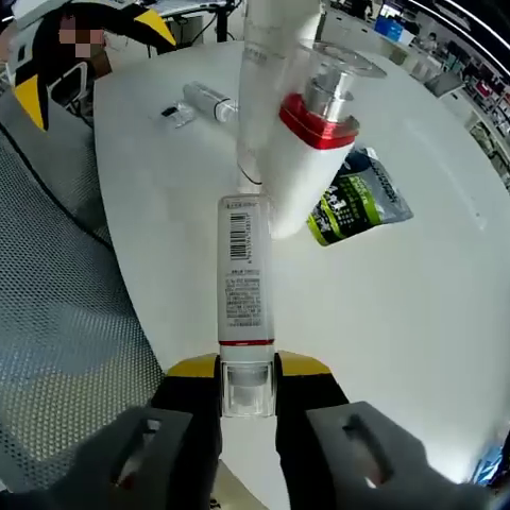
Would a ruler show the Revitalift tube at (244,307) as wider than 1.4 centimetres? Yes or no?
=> yes
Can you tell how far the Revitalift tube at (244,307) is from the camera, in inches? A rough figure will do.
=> 4 inches from the camera.
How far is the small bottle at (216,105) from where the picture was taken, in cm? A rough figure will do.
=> Close to 24 centimetres.
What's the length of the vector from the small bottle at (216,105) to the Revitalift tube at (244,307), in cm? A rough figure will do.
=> Straight line: 26 centimetres.
